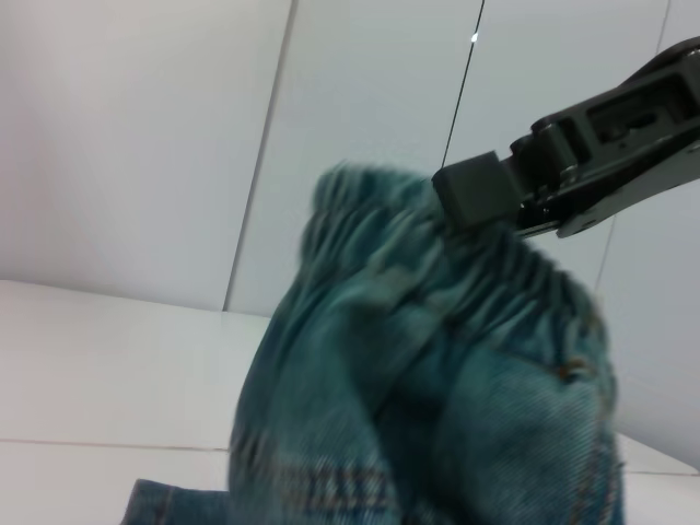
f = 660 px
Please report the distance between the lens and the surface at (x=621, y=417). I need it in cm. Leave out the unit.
90.3
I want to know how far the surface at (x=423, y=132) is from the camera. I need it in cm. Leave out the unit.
122.4
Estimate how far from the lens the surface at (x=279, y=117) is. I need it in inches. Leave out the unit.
42.3
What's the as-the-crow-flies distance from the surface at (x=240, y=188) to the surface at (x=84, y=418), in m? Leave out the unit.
0.635
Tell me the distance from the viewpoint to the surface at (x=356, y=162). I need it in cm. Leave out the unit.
115.5
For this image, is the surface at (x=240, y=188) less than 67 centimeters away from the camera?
No
